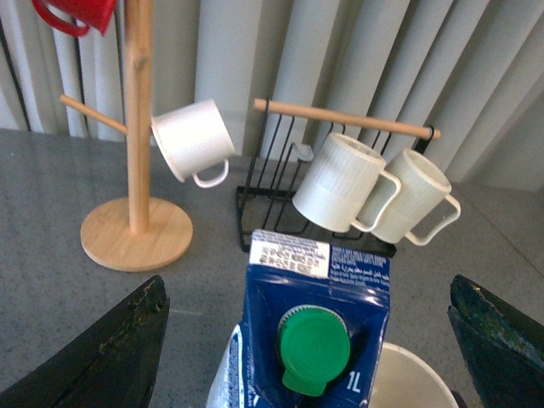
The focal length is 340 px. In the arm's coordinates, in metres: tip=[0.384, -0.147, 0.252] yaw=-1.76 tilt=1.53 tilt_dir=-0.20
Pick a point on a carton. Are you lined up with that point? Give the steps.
Carton: pixel (316, 285)
Spot straight below the gripper: (254, 393)
Offset right in the image ≈ 0.020 m
Offset up in the image ≈ 0.034 m
Image right, in the arm's axes = (cos(yaw), sin(yaw)) = (cos(-1.76), sin(-1.76)) = (-0.188, -0.982)
Image up, in the arm's axes = (-sin(yaw), cos(yaw)) = (0.982, -0.188)
Move = offset right · image right + offset up · image up = 0.020 · (-0.188, -0.982) + 0.034 · (0.982, -0.188) = (0.030, -0.026) m
New position = tip + move = (0.384, -0.147) + (0.030, -0.026) = (0.414, -0.173) m
Length of the move = √(0.030² + (-0.026)²) = 0.040 m
Lined up (within 0.02 m)? 0.040 ≥ 0.02, so no
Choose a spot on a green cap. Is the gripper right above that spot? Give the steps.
Green cap: pixel (314, 350)
Spot straight below the gripper: (254, 393)
Offset right in the image ≈ 0.021 m
Offset up in the image ≈ 0.012 m
Image right, in the arm's axes = (cos(yaw), sin(yaw)) = (cos(-1.76), sin(-1.76)) = (-0.188, -0.982)
Image up, in the arm's axes = (-sin(yaw), cos(yaw)) = (0.982, -0.188)
Move = offset right · image right + offset up · image up = 0.021 · (-0.188, -0.982) + 0.012 · (0.982, -0.188) = (0.008, -0.023) m
New position = tip + move = (0.384, -0.147) + (0.008, -0.023) = (0.392, -0.170) m
Length of the move = √(0.008² + (-0.023)²) = 0.024 m
Lined up (within 0.02 m)? 0.024 ≥ 0.02, so no
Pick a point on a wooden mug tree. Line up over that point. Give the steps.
Wooden mug tree: pixel (137, 230)
Spot straight below the gripper: (254, 393)
Offset right in the image ≈ -0.122 m
Offset up in the image ≈ 0.251 m
Image right, in the arm's axes = (cos(yaw), sin(yaw)) = (cos(-1.76), sin(-1.76)) = (-0.188, -0.982)
Image up, in the arm's axes = (-sin(yaw), cos(yaw)) = (0.982, -0.188)
Move = offset right · image right + offset up · image up = -0.122 · (-0.188, -0.982) + 0.251 · (0.982, -0.188) = (0.269, 0.073) m
New position = tip + move = (0.384, -0.147) + (0.269, 0.073) = (0.653, -0.074) m
Length of the move = √(0.269² + 0.073²) = 0.279 m
Lined up before the move (within 0.02 m)? 0.279 ≥ 0.02, so no
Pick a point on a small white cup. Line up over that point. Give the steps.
Small white cup: pixel (194, 140)
Spot straight below the gripper: (254, 393)
Offset right in the image ≈ -0.069 m
Offset up in the image ≈ 0.245 m
Image right, in the arm's axes = (cos(yaw), sin(yaw)) = (cos(-1.76), sin(-1.76)) = (-0.188, -0.982)
Image up, in the arm's axes = (-sin(yaw), cos(yaw)) = (0.982, -0.188)
Move = offset right · image right + offset up · image up = -0.069 · (-0.188, -0.982) + 0.245 · (0.982, -0.188) = (0.254, 0.022) m
New position = tip + move = (0.384, -0.147) + (0.254, 0.022) = (0.638, -0.125) m
Length of the move = √(0.254² + 0.022²) = 0.255 m
Lined up before the move (within 0.02 m)? 0.255 ≥ 0.02, so no
